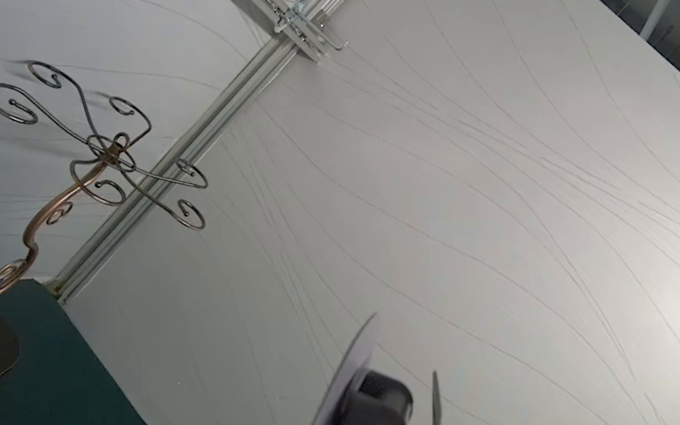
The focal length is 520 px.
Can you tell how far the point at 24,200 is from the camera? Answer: The point at 24,200 sits 815mm from the camera.
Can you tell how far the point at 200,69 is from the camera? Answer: The point at 200,69 sits 843mm from the camera.
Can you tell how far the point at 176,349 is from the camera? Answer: The point at 176,349 sits 927mm from the camera.
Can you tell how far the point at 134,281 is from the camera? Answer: The point at 134,281 sits 966mm from the camera.
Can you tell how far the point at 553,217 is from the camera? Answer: The point at 553,217 sits 736mm from the camera.
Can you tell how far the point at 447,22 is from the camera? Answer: The point at 447,22 sits 820mm from the camera.
